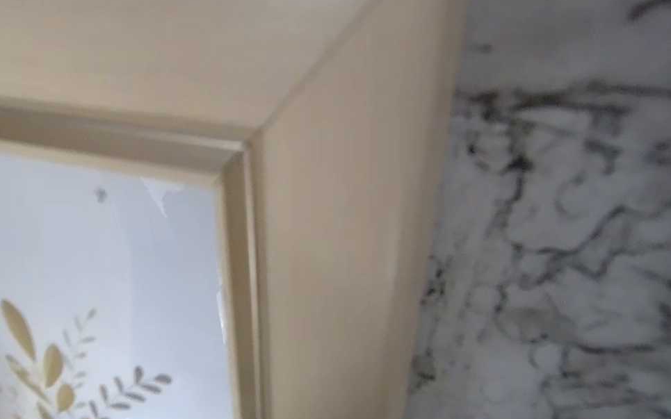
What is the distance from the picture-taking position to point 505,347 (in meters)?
0.06

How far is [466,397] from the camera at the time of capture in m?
0.07

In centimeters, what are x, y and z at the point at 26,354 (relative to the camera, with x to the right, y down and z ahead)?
(-6.4, 2.8, 9.1)

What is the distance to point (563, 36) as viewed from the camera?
50 mm

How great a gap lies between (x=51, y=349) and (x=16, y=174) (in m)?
0.03

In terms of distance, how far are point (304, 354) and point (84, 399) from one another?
5.9 cm

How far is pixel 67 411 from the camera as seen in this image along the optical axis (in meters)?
0.09

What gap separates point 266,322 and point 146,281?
2.5cm

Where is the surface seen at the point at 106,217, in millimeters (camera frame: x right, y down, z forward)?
(-35, 1, 71)

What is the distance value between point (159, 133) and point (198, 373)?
4.1 cm

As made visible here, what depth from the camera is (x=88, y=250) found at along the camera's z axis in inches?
2.95

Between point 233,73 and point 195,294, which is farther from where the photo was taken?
point 195,294

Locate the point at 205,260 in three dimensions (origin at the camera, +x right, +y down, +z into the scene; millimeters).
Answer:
(-20, 8, 69)

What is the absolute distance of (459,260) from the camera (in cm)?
6.0

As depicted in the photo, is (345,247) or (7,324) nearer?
(345,247)

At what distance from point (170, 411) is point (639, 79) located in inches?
3.33

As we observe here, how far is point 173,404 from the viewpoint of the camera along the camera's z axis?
0.08m

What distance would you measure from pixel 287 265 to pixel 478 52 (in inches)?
1.19

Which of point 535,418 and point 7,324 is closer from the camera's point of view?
point 535,418

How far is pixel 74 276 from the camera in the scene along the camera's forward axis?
78mm

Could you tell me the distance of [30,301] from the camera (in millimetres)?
85
